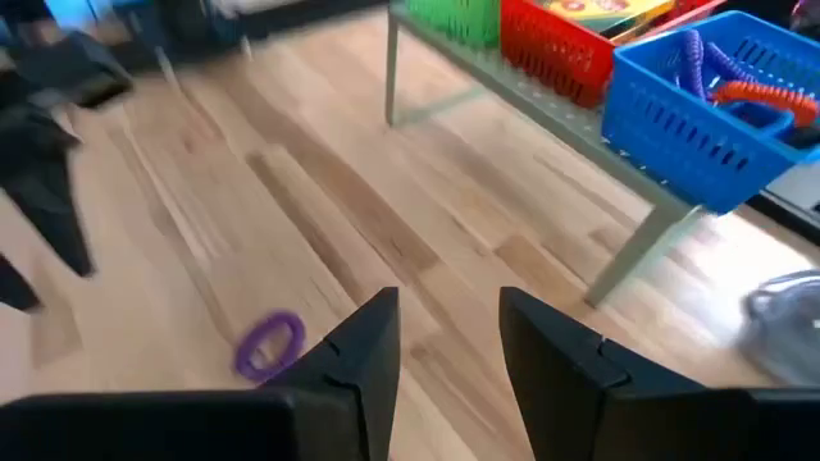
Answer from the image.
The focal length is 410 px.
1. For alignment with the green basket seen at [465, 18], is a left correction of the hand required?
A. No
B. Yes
A.
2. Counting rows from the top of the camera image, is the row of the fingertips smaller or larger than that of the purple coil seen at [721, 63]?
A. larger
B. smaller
A.
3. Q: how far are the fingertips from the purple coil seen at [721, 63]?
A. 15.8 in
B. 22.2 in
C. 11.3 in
C.
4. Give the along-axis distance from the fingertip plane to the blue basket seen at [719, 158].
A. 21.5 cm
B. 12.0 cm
B.
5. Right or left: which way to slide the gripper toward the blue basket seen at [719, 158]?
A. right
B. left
A.
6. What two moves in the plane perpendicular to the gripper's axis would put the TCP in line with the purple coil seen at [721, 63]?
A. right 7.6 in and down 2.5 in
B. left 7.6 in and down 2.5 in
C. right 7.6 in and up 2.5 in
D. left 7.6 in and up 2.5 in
C.
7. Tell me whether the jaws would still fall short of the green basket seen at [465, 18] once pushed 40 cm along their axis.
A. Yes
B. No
B.
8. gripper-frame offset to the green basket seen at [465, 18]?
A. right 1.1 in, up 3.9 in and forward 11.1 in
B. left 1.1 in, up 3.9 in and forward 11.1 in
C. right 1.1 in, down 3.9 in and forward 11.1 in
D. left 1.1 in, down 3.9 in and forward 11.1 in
A.
